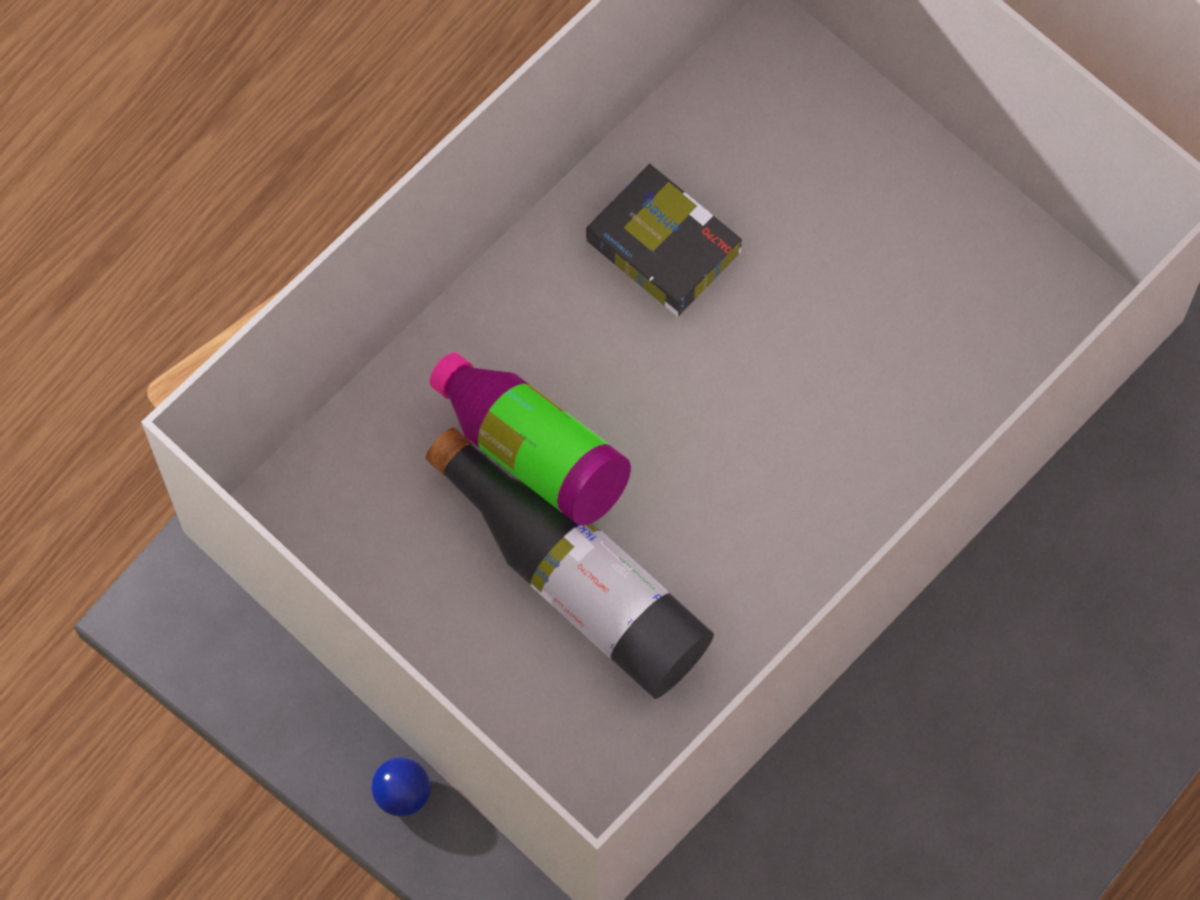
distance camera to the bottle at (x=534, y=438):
7.3 feet
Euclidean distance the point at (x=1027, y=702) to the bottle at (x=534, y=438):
1.3 feet
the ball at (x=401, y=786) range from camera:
7.3 feet
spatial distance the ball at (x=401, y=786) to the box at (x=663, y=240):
1.4 feet
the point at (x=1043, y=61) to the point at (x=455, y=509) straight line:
1.7 feet
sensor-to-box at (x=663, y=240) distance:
7.7 feet
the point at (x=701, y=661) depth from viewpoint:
7.5 feet
